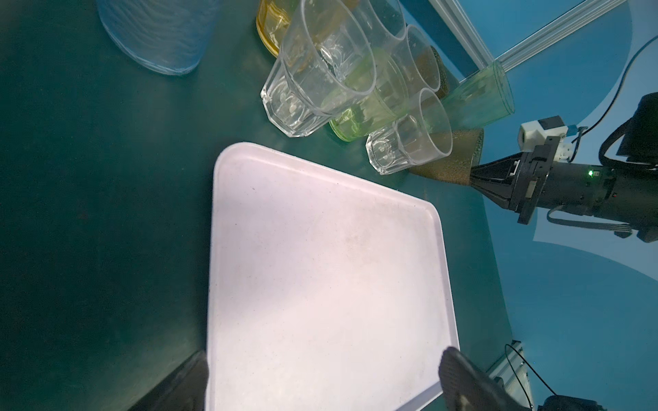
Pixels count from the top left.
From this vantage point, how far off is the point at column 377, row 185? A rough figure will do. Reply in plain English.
The point at column 377, row 185 has a depth from the camera of 31 cm.

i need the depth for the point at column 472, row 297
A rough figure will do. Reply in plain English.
The z-distance from the camera to the point at column 472, row 297 is 47 cm.

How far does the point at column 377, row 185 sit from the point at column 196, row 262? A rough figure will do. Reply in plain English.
Measured point to point, the point at column 196, row 262 and the point at column 377, row 185 are 23 cm apart.

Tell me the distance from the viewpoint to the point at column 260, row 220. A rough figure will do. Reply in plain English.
The camera sees the point at column 260, row 220 at a depth of 21 cm.

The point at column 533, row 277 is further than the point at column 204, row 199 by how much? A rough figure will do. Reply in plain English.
With the point at column 204, row 199 set to zero depth, the point at column 533, row 277 sits at 43 cm.

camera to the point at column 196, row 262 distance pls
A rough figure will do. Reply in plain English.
The distance between the lens and the point at column 196, row 262 is 17 cm.

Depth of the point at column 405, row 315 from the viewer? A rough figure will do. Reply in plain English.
The camera is separated from the point at column 405, row 315 by 31 cm.

